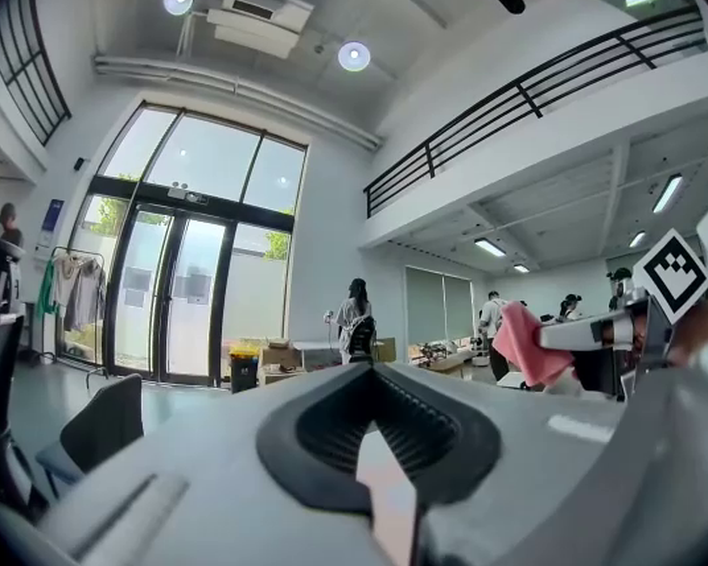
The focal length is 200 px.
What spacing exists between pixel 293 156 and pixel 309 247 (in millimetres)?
1884

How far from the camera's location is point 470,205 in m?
2.04

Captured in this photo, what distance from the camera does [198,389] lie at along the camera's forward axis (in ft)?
6.75

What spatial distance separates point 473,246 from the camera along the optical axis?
3.68 meters

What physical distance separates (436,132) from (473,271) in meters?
4.49

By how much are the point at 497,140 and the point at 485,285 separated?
5.27 metres

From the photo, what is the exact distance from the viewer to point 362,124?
142.11 inches

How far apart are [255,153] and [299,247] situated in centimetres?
189.4

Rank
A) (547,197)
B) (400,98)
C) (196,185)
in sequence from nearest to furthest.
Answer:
(547,197) < (196,185) < (400,98)

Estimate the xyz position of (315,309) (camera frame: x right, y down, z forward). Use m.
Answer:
(-0.565, 0.387, 2.901)

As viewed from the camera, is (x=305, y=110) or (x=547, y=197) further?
(x=305, y=110)

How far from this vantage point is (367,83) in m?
2.93

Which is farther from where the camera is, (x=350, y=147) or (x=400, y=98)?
(x=350, y=147)

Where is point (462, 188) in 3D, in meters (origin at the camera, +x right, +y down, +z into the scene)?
(1.164, -1.015, 1.827)

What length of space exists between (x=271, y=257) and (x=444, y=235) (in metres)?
2.90

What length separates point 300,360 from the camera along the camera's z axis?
7.435ft

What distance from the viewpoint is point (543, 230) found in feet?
8.83

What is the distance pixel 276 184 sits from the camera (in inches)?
120.58

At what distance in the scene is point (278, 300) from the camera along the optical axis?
287.4 cm

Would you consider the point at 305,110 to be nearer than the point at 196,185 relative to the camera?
No

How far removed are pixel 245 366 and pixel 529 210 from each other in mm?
4392

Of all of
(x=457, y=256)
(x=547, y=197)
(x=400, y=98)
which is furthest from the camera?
(x=457, y=256)

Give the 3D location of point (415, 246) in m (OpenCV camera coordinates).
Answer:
(1.262, -0.756, 3.950)
